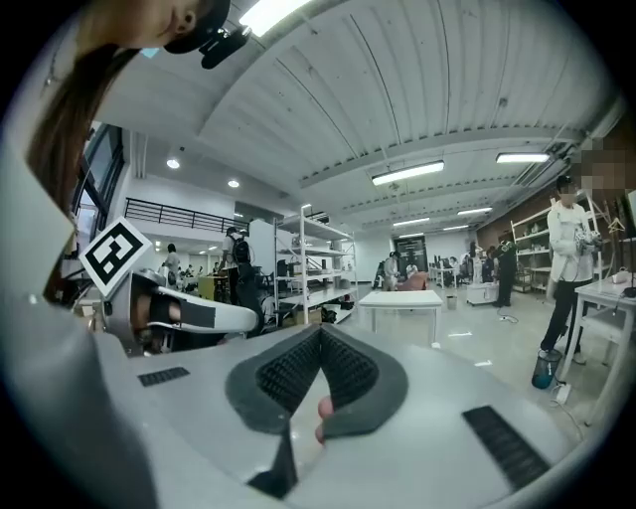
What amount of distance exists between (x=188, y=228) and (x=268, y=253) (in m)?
4.05

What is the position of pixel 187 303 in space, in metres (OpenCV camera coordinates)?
(-0.107, 0.043, 0.093)

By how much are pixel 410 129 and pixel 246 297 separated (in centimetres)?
305.3

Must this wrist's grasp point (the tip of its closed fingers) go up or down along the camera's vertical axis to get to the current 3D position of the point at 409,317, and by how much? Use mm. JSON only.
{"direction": "down", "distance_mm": 1387}

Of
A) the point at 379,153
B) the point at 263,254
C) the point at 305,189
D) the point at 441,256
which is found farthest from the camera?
the point at 263,254

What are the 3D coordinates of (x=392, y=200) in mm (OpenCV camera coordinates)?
(2016, -1390, 3843)

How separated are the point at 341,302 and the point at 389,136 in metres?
3.40

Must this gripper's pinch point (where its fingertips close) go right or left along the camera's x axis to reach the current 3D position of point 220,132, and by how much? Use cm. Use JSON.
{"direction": "left", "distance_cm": 136.6}

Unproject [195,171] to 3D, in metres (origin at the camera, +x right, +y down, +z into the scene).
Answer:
(-5.149, -3.231, 4.663)

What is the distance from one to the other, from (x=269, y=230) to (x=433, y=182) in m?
6.96

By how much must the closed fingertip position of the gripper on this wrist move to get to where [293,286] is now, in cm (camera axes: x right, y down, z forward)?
(-103.9, 140.8, 562.5)

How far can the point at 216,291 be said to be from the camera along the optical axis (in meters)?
2.54

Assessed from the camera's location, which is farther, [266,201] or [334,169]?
[266,201]

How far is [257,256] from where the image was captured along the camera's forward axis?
23.966 feet

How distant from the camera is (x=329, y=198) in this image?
3.92m

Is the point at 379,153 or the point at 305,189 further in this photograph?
the point at 305,189

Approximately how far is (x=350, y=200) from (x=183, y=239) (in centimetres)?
738.2

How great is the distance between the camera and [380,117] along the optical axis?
1.52 metres

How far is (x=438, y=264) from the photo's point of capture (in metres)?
4.96

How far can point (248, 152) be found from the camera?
2006 mm

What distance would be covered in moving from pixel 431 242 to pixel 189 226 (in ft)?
34.65

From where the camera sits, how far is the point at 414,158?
2154mm

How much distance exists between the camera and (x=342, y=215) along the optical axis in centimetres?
463.8

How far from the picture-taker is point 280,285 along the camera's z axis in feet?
12.52

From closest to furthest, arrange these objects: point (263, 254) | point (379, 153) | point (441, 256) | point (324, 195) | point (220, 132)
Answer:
point (220, 132) → point (379, 153) → point (324, 195) → point (441, 256) → point (263, 254)

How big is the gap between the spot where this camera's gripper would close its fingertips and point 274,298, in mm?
2429

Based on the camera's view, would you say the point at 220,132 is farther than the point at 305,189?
No
